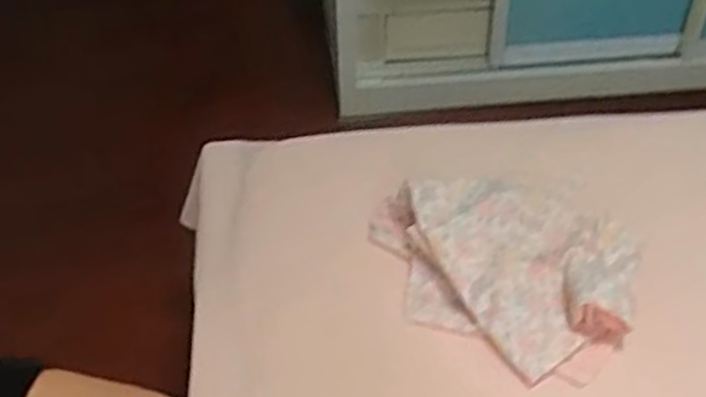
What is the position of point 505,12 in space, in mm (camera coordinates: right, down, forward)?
(356, -434, 1833)

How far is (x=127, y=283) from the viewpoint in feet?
5.344

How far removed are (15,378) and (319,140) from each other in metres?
0.862

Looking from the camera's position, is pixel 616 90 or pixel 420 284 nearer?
pixel 420 284

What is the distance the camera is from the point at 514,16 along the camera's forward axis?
6.009 feet

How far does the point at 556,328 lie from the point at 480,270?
0.109 m

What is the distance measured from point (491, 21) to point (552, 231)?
0.964m

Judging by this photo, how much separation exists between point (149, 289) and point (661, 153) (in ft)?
3.359

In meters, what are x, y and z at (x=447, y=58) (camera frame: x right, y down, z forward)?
(0.223, -0.330, 1.862)

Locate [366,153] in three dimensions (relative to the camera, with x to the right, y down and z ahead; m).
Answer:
(0.020, -0.065, 1.151)

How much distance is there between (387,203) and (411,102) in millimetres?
913

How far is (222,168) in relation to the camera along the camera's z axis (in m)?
1.179

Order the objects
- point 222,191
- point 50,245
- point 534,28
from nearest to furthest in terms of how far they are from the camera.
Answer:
point 222,191
point 50,245
point 534,28

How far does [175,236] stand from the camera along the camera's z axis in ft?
5.368

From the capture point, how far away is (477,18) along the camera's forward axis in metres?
1.835

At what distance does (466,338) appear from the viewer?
92.4cm

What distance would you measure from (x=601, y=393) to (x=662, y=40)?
1250 mm

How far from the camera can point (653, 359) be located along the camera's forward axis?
2.977 ft

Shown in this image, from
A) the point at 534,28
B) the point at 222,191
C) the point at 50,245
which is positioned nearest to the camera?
the point at 222,191

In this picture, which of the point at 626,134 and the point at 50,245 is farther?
the point at 50,245

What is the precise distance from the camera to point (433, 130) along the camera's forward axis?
47.42 inches

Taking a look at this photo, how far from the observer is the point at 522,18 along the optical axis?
1819mm

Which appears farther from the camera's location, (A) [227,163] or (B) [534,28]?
(B) [534,28]
